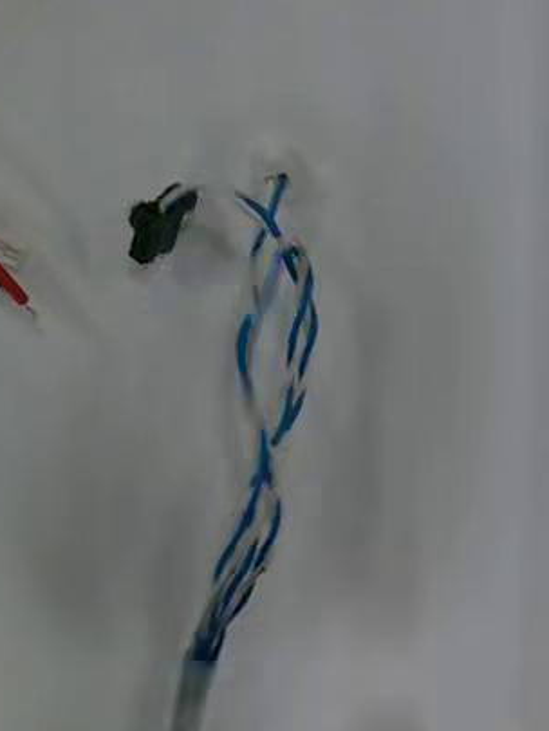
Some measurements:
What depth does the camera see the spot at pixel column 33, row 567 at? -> 12.4 cm
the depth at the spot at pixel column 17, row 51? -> 11.8 cm
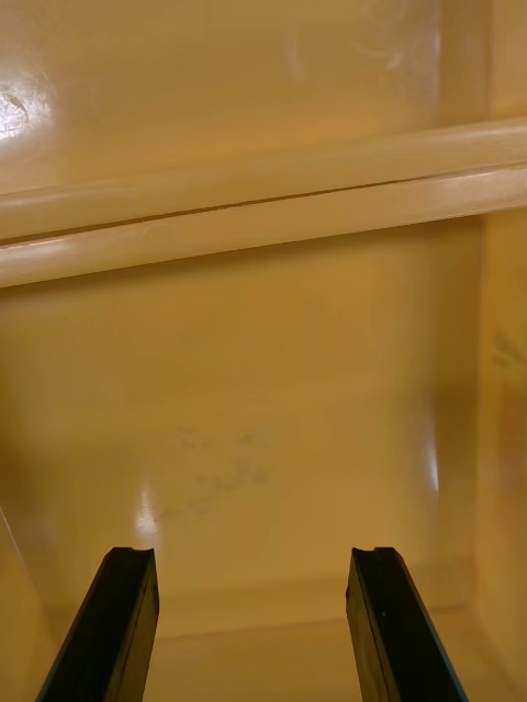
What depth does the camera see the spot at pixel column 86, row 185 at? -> 15.4 cm
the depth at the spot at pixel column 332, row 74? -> 19.8 cm
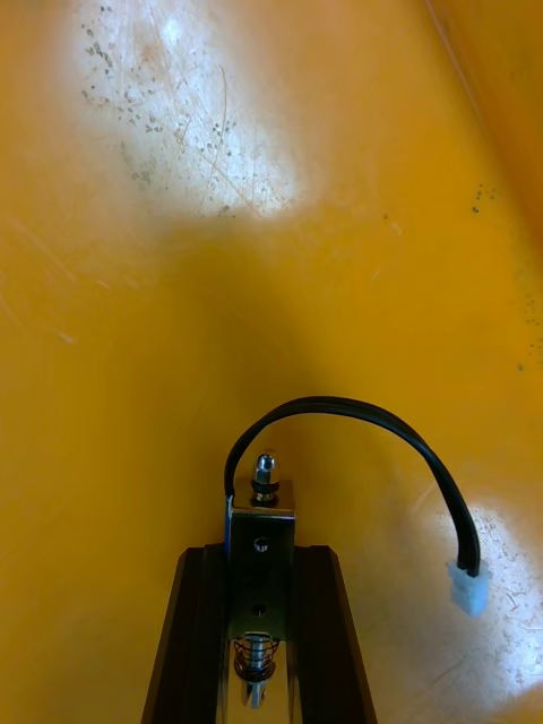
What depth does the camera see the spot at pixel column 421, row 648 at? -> 11.2 cm
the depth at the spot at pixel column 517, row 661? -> 11.5 cm
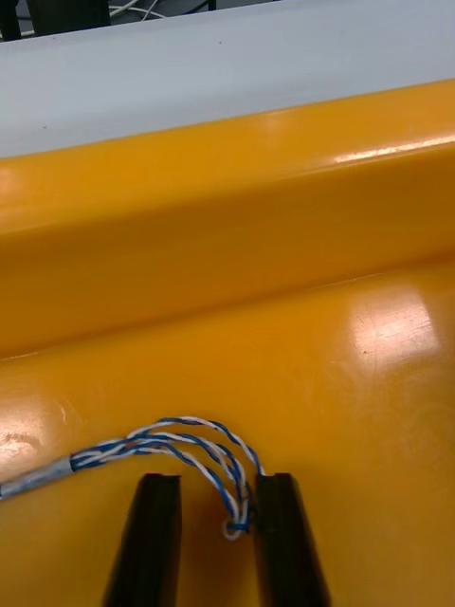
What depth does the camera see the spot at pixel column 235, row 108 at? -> 15.9 cm
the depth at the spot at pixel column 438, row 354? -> 12.7 cm
